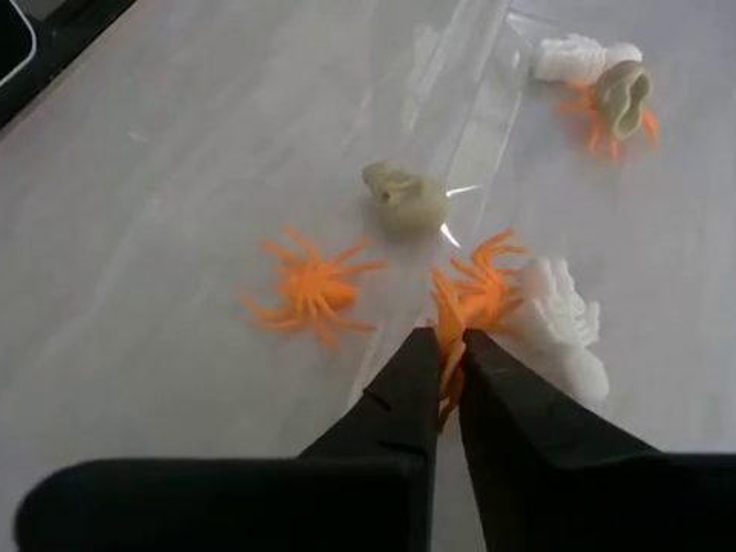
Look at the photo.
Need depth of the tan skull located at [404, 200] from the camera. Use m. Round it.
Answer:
That's 0.13 m.
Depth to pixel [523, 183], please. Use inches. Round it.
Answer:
Looks like 6 in.
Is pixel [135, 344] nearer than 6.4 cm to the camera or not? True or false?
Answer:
false
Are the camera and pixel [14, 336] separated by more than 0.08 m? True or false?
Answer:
true
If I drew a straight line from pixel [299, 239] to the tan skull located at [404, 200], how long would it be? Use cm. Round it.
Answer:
Somewhere around 3 cm.
